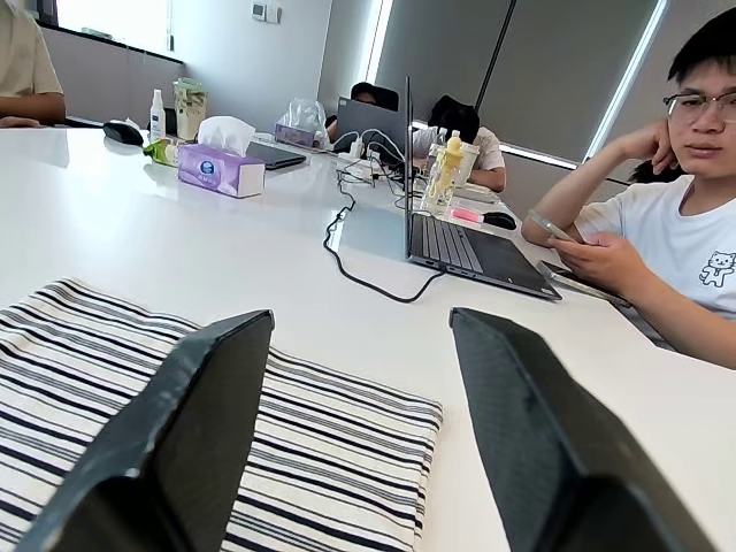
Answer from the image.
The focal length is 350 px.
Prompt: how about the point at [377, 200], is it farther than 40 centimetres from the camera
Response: Yes

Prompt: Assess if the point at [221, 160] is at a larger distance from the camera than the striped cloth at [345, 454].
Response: Yes

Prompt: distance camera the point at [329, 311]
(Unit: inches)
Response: 14.1

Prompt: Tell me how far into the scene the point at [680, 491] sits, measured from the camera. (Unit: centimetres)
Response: 25.7

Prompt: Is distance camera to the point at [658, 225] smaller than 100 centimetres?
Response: Yes

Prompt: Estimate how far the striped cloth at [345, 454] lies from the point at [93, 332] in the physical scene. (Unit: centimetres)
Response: 19.7

